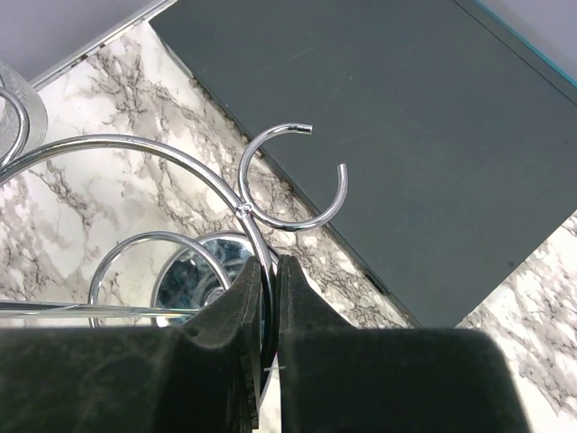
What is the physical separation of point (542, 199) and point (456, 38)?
0.620 feet

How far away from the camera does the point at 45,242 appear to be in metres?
0.379

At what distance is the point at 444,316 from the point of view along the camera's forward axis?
30.8 cm

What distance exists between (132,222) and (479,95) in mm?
387

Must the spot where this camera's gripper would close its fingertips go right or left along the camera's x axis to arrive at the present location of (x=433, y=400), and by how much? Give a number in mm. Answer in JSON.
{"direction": "right", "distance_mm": 18}

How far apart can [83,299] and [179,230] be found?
122 mm

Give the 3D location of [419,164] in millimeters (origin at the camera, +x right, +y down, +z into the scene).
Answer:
(124, -53, 341)

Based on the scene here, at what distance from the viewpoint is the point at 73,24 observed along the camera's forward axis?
0.434 meters

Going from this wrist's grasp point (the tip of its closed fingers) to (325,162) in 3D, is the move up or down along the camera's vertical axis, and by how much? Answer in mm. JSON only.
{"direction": "up", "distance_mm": 74}

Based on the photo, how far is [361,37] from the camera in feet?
1.230

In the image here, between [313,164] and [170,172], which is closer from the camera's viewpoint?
[313,164]

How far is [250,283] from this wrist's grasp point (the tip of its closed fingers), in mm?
40

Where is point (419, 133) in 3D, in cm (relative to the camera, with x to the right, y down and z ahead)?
(12.7, -8.4, 34.8)

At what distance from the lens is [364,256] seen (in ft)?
1.058

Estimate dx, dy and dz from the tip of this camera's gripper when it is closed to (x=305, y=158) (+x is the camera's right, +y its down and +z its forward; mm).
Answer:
(19, -79, 197)

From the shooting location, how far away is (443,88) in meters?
0.359

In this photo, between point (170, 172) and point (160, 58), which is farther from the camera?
point (160, 58)

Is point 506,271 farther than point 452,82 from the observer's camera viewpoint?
No

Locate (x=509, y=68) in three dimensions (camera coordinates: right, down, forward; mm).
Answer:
(226, -156, 362)

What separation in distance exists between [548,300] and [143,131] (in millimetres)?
469

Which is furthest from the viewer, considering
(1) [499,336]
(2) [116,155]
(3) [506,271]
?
(2) [116,155]

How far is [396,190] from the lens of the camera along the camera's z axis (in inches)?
13.21

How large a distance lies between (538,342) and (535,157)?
181mm

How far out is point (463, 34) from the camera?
0.372 m

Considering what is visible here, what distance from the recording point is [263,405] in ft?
1.104

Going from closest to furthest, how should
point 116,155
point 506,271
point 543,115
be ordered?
1. point 506,271
2. point 543,115
3. point 116,155

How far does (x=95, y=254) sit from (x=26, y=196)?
0.110 m
